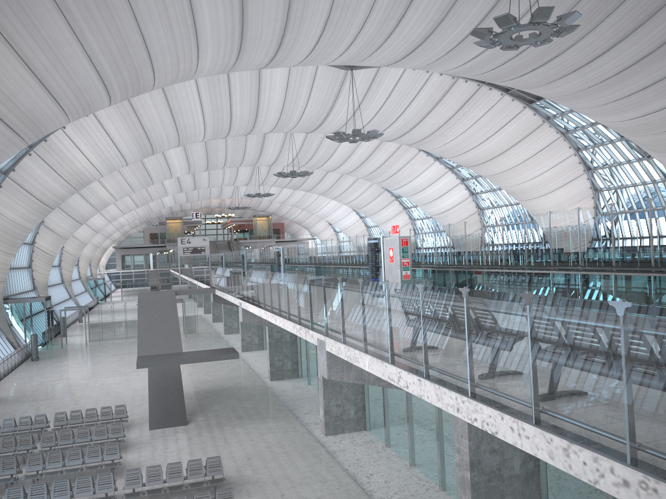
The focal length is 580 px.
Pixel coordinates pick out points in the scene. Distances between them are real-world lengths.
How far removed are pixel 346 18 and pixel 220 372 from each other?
781 inches

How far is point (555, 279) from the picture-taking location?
37.3ft

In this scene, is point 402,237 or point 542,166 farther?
point 542,166

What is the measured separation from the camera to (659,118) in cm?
3470

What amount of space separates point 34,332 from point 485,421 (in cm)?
4629

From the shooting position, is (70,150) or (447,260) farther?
(70,150)

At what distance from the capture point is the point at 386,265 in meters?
16.2

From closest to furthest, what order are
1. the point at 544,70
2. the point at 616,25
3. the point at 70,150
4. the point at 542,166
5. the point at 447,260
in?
the point at 447,260
the point at 616,25
the point at 544,70
the point at 70,150
the point at 542,166

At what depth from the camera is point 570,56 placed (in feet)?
101

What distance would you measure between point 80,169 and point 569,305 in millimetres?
41118

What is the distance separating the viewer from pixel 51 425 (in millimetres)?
23321

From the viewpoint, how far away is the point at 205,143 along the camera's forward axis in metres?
57.3

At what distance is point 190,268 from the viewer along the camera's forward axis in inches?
1785

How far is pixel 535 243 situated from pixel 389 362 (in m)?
8.27

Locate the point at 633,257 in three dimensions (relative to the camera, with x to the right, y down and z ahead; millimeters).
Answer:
(5946, 161, 11401)

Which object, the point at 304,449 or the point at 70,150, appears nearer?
the point at 304,449

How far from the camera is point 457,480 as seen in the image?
1150 cm

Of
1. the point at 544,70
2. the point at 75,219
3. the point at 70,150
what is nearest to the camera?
the point at 544,70

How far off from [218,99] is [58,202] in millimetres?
13916

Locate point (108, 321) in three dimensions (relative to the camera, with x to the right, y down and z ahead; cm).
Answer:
(-1789, 572, 4593)

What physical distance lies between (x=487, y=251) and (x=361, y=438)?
8298 mm

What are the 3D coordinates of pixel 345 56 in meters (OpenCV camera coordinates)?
(0.68, -10.29, 30.79)

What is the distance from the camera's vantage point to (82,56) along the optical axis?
2219cm
